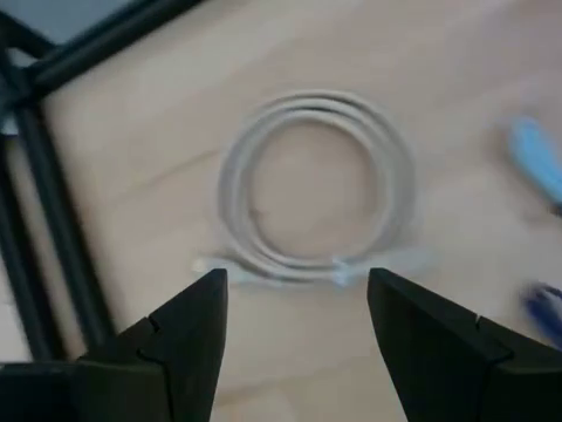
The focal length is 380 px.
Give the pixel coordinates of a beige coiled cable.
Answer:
[316,189]

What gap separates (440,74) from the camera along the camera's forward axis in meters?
0.26

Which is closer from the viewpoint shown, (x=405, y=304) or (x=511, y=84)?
(x=405, y=304)

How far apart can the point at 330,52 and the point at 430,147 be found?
0.10 metres

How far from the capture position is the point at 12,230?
0.32 m

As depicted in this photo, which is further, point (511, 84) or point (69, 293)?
point (69, 293)

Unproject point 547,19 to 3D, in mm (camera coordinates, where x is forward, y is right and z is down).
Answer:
(243, 165, -119)

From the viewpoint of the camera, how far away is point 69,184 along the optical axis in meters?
0.33

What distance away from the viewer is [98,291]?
12.17 inches

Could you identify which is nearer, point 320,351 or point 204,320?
point 204,320

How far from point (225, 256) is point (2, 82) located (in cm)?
24.3

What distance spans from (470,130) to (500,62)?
46 millimetres

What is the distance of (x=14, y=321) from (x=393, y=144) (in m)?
0.35

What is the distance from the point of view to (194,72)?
299 millimetres

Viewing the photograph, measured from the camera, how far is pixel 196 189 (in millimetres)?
298

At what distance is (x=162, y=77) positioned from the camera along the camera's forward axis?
306mm

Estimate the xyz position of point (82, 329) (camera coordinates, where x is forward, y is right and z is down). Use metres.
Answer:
(0.303, -0.165, 0.099)

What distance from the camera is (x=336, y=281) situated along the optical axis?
0.27m
